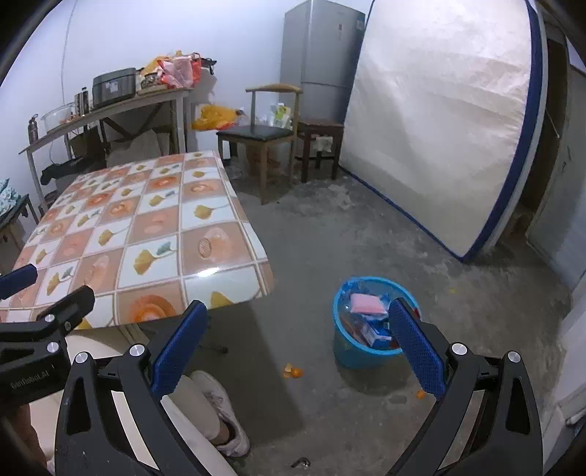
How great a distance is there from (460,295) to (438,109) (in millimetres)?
1011

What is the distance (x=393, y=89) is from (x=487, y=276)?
1336 mm

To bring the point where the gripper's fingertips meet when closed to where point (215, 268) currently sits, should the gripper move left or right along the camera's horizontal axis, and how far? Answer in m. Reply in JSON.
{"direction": "left", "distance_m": 0.102}

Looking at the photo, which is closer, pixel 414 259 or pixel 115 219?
pixel 115 219

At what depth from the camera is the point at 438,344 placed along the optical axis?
0.225ft

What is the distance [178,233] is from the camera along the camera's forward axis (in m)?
0.301

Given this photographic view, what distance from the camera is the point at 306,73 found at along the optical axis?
4.851 ft

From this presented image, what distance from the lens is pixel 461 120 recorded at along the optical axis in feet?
2.740

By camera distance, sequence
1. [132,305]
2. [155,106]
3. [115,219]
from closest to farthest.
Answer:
[132,305] < [115,219] < [155,106]

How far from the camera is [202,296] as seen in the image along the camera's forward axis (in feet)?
0.763

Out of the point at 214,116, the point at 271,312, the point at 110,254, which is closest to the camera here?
the point at 110,254

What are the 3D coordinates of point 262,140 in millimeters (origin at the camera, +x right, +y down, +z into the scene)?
(-196, -521, 1080)

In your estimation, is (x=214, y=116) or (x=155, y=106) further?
(x=214, y=116)

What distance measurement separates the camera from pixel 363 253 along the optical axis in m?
1.015

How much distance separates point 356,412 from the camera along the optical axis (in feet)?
1.526

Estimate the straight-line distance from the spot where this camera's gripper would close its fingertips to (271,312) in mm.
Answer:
636

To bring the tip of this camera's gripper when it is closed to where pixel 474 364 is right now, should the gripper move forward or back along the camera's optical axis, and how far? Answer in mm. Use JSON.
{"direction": "back", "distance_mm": 77}

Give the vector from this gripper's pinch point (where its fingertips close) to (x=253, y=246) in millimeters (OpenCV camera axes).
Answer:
(-61, -29, 160)

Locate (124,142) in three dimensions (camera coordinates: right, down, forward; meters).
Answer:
(-1.348, -0.757, 1.216)

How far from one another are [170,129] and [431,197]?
1.918 m

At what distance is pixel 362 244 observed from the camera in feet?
3.511

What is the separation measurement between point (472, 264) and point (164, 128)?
2.354 metres

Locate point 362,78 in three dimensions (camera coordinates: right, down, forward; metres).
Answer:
(0.503, -1.310, 1.425)

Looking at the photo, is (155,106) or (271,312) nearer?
(271,312)

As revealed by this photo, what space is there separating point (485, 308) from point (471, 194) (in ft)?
1.884

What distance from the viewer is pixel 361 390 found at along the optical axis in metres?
0.519

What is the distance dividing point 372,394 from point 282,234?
793 mm
